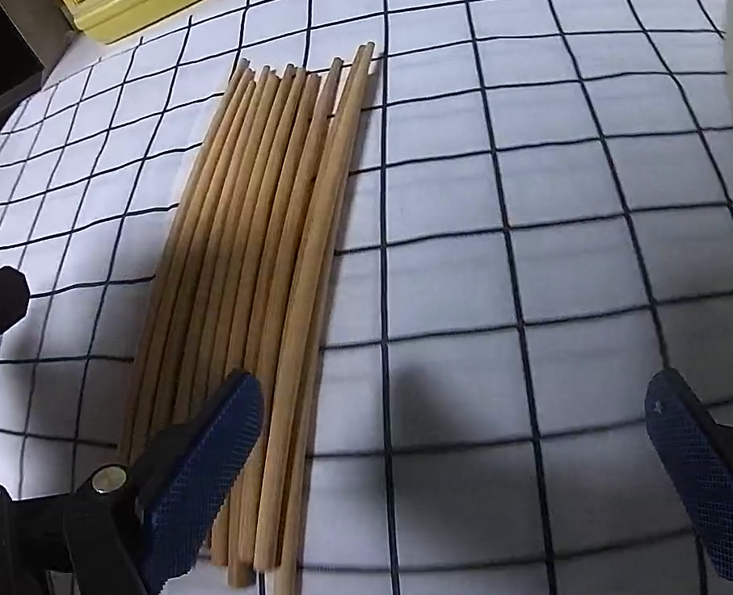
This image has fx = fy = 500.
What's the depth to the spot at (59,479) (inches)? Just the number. 7
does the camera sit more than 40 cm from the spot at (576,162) Nope
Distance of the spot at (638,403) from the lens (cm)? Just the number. 14
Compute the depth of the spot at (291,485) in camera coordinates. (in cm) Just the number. 16
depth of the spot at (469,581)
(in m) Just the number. 0.13
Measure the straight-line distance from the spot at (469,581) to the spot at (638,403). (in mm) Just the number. 78
